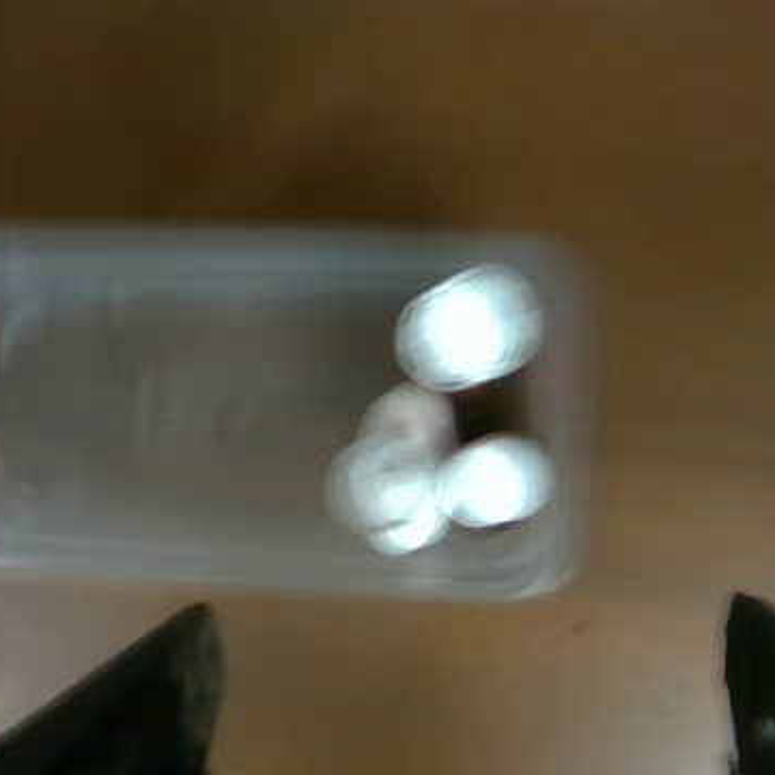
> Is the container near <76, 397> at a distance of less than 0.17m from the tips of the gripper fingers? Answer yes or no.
No.
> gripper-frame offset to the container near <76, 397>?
0.196m left / 0.087m down / 0.257m forward.
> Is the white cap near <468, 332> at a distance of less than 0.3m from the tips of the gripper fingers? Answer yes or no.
Yes.
